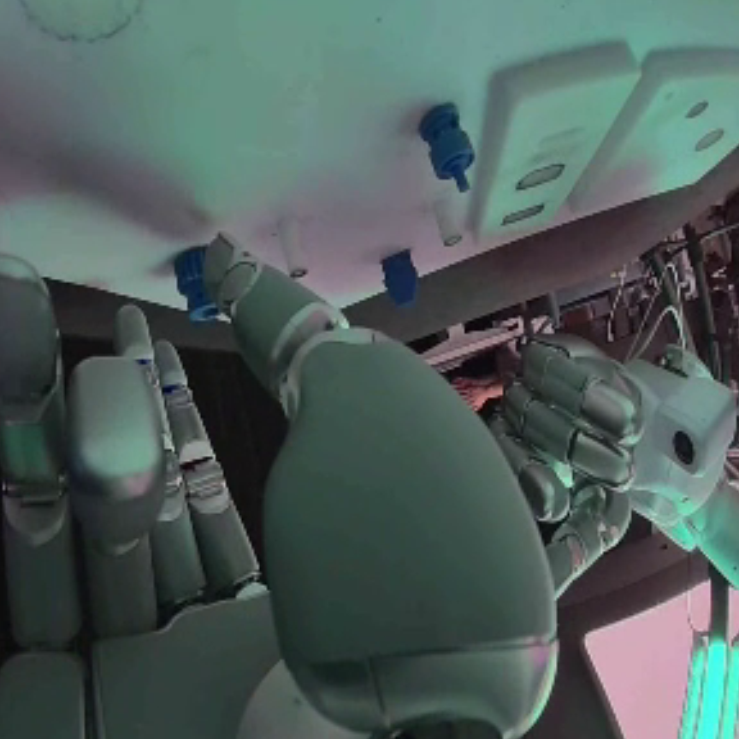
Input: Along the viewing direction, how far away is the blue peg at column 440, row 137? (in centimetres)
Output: 10.0 cm
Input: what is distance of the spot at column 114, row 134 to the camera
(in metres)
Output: 0.058 m
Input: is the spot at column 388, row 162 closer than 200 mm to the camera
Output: Yes
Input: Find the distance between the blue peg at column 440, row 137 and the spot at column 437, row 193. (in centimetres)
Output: 5.2 cm
